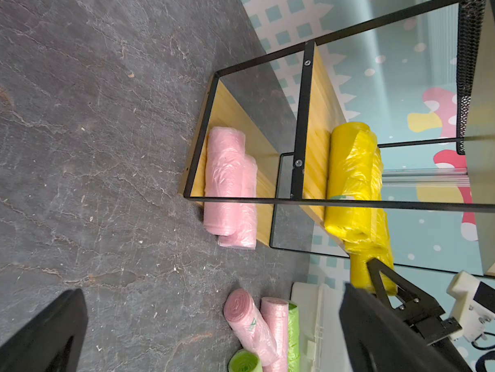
jaw alignment to the pale pink roll seen at (x=242, y=315) (cm; use signs: + is left and up): -5.2, -31.7
forward gap from the jaw tips along the gripper's axis to the pale pink roll seen at (x=242, y=315) (cm): 21.1
